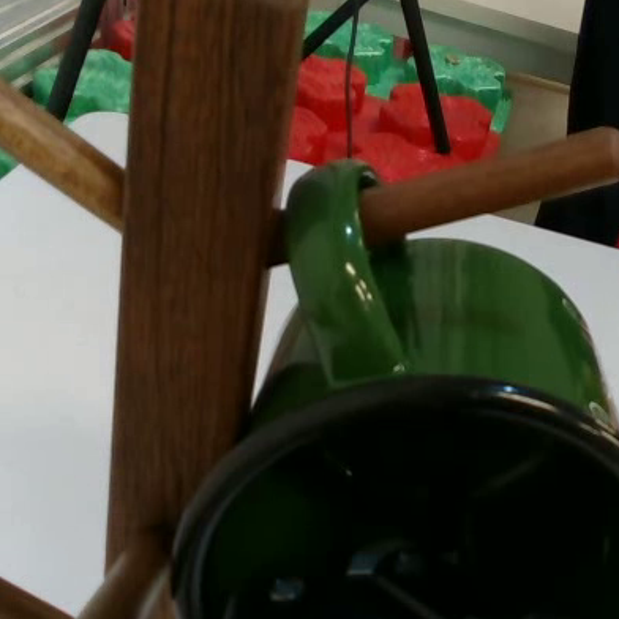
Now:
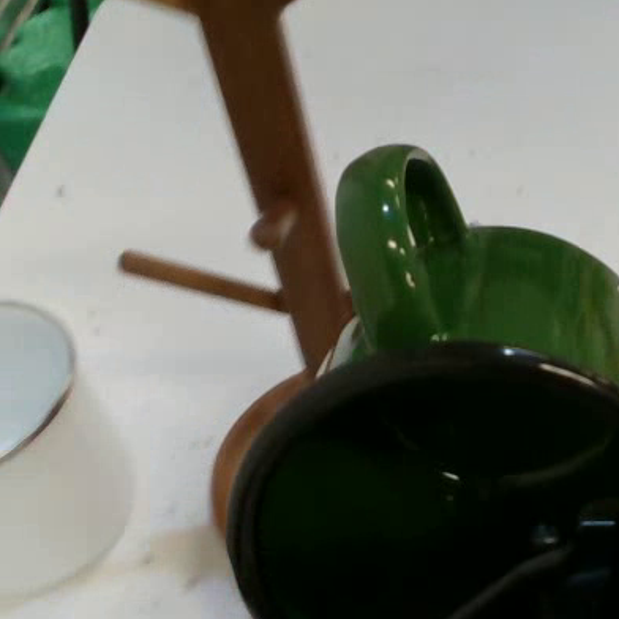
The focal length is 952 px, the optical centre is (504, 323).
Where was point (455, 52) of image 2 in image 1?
hidden
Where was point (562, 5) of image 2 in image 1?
[578, 284]
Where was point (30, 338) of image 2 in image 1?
out of view
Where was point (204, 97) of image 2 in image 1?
hidden
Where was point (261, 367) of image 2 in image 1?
out of view
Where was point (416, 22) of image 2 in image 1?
hidden
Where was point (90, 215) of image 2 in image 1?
out of view
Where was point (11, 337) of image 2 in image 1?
out of view
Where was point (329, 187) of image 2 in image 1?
hidden
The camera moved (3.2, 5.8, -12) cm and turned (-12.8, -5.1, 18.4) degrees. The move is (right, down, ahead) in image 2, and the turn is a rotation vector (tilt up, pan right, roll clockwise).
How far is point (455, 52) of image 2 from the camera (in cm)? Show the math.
In image 1: hidden, so can't triangulate
Depth by eye ≈ 79.1 cm
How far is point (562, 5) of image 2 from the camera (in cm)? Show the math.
In image 1: (578, 284)
Lens distortion: small
Corrected for the turn = (578, 284) rotated by (12.8, 5.1, -18.4) degrees = (615, 31)
Disparity in x = 615 − 562 = 53 px
Pixels from centre = 615 − 504 = 111 px
Depth = (focal length × move right − pixels from centre × move ahead) / disparity = (952 × 3.2 − 111 × (-12)) / 53 = (3046.4 − (-1332)) / 53 = 4378.4 / 53 = 82.6 cm
